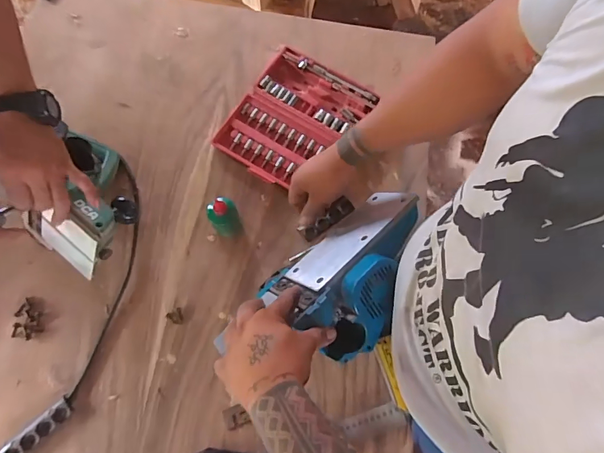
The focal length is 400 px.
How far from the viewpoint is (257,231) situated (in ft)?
2.350

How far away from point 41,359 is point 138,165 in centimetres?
35.6

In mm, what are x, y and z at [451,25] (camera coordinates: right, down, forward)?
(710, -954, 1897)

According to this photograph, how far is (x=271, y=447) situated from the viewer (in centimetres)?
37.9

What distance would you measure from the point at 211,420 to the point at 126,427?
128mm

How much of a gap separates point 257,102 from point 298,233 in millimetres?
265

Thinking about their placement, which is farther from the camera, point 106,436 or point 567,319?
point 106,436

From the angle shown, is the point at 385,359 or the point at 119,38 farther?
the point at 119,38

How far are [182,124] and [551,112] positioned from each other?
0.687 metres

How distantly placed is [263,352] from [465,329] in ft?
0.700

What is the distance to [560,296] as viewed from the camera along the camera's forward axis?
0.691ft

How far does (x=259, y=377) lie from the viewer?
41.7cm

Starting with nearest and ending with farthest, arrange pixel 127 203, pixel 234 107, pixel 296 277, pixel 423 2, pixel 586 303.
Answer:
1. pixel 586 303
2. pixel 296 277
3. pixel 127 203
4. pixel 234 107
5. pixel 423 2

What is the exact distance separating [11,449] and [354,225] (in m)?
0.601

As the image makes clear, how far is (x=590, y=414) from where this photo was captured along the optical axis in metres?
0.179

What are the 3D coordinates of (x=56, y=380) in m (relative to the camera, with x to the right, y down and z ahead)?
(-0.379, 0.238, 0.638)

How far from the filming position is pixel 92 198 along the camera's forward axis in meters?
0.564

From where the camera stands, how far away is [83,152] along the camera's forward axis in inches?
24.40

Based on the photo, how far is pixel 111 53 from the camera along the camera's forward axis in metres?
0.834

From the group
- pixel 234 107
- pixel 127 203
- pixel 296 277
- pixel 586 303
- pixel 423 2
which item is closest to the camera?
pixel 586 303

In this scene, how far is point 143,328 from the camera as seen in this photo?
0.666 metres

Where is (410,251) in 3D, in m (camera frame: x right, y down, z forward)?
(0.148, 0.034, 0.546)

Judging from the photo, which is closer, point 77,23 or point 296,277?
point 296,277
